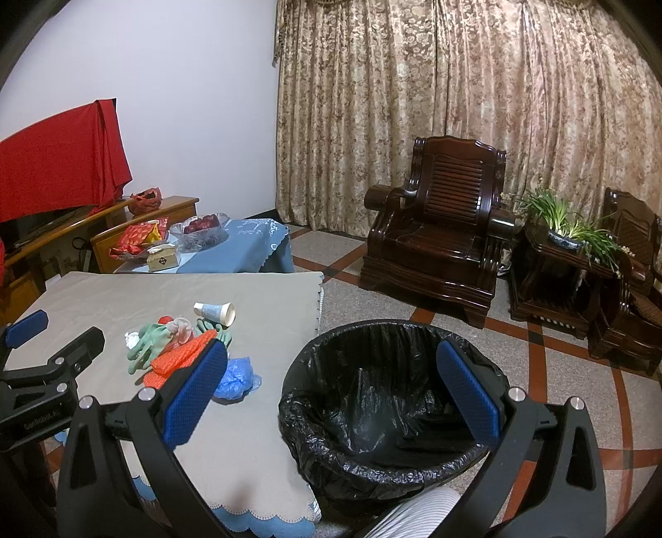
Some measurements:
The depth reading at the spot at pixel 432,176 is 1.63 m.
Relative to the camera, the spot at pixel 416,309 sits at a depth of 1.36 m.
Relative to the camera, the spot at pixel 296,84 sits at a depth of 2.05 m.
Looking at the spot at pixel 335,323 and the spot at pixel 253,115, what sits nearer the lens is the spot at pixel 335,323.
